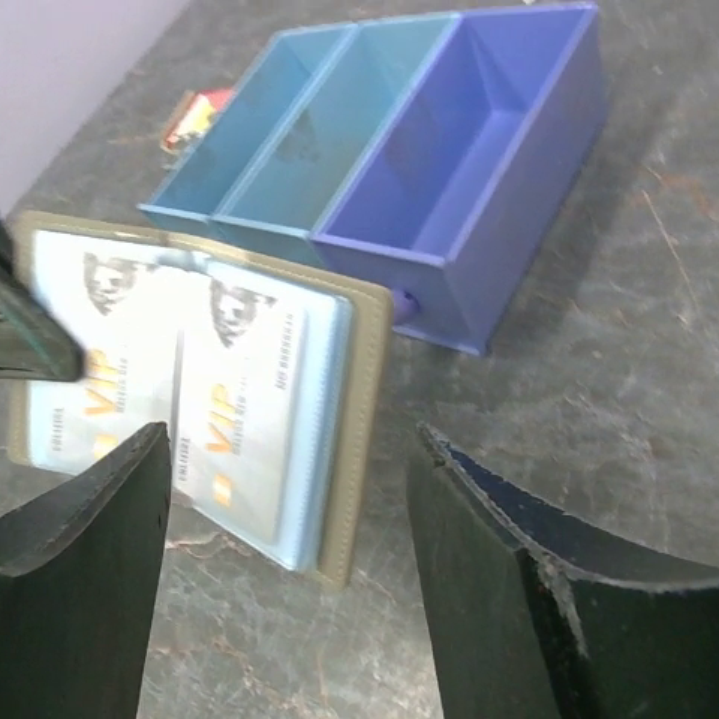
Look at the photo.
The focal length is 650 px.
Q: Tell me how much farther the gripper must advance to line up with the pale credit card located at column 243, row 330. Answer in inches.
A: 2.4 inches
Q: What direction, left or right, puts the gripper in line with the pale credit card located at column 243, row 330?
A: left
